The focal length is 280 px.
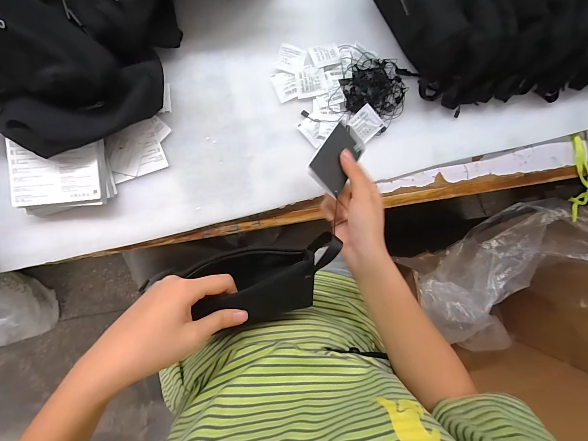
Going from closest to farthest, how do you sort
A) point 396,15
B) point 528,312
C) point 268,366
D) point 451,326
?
point 268,366 → point 396,15 → point 451,326 → point 528,312

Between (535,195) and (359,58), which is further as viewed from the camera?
(535,195)

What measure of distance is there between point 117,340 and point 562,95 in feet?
2.203

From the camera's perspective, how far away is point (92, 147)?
34.2cm

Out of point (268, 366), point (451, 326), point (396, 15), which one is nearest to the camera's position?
point (268, 366)

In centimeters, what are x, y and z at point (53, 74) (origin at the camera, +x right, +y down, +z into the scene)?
(-25.2, -15.3, 29.2)

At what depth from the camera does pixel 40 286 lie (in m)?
1.010

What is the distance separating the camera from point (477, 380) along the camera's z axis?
1.187m

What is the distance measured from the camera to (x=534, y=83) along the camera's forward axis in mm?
419

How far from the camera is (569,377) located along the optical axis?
91.2 centimetres

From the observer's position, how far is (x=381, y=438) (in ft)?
0.697

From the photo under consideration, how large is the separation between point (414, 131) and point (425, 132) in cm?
1.9

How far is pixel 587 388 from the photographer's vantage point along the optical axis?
0.866 m

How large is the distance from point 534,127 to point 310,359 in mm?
490

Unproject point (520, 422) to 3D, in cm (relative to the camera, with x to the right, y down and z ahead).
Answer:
(21.6, 19.3, 26.5)

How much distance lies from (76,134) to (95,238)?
0.438ft

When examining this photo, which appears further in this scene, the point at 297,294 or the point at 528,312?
the point at 528,312

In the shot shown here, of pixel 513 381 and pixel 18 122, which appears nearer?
pixel 18 122

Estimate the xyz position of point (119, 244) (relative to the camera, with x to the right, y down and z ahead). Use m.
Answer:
(-0.232, 0.032, 0.369)

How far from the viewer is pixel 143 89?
338mm

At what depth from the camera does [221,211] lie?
1.275 ft

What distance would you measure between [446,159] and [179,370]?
482mm

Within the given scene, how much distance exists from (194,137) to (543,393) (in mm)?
1399
